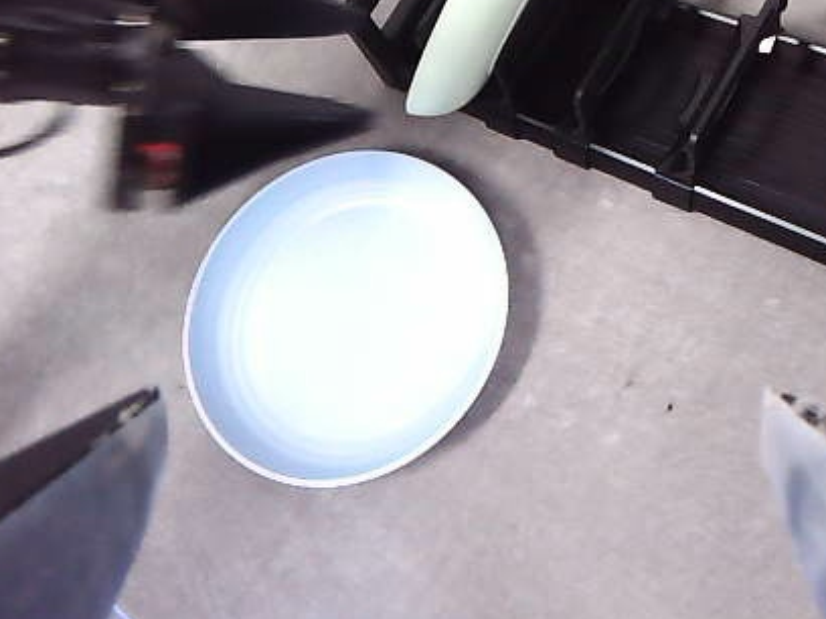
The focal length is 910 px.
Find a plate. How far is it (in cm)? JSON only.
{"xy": [349, 312], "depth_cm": 54.6}
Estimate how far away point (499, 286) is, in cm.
51.3
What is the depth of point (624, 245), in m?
0.515
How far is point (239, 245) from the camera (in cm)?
55.6
